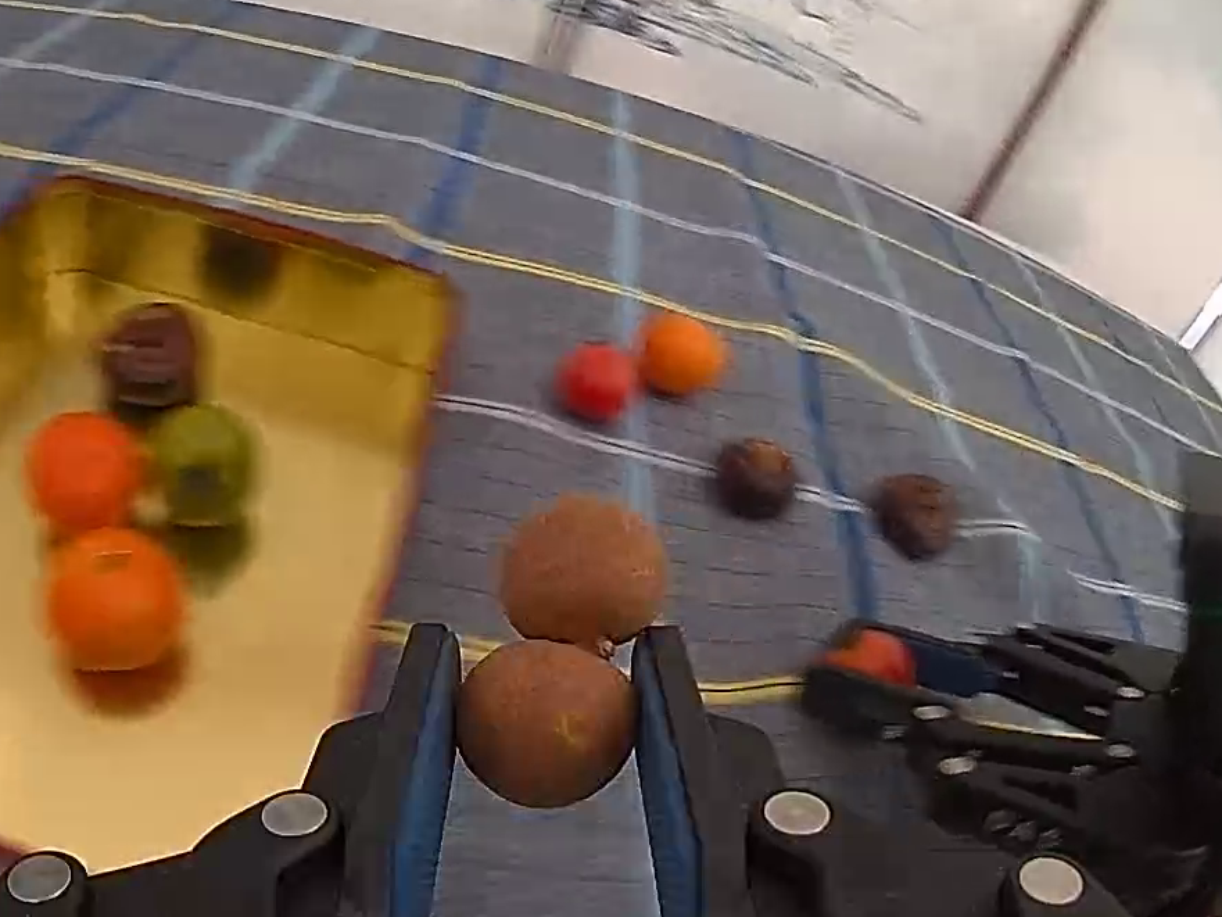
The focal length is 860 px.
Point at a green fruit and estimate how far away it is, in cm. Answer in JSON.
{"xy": [203, 446], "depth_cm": 24.2}
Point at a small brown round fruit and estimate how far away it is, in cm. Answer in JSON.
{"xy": [549, 715], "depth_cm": 10.2}
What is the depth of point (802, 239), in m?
0.570
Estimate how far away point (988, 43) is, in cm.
73.2
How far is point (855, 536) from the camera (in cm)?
35.9
